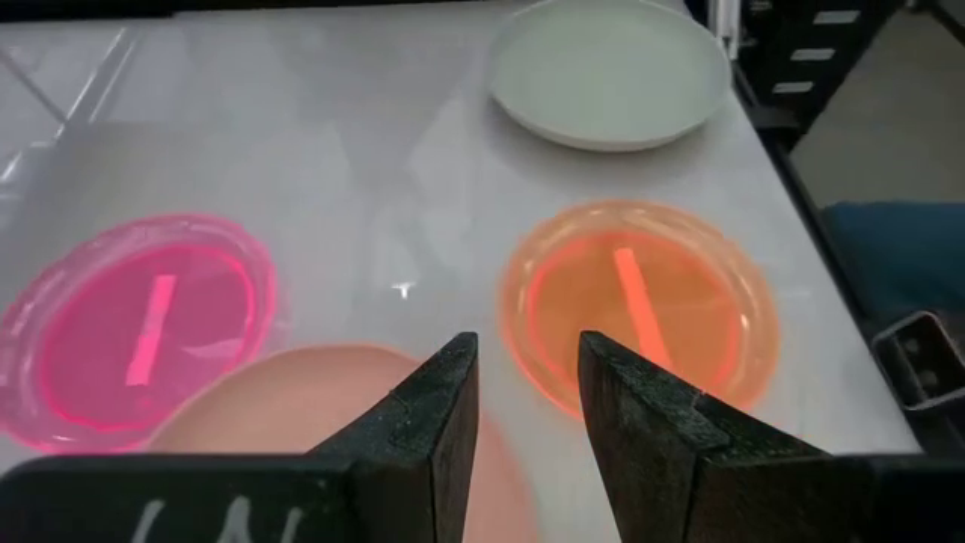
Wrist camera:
What direction, left or right, puts the gripper in line with the orange plate located at <624, 270>?
=> right
After a 4 in push forward along its pointing axis, is the end effector still shy of the orange plate located at <624, 270>? True or false?
=> True
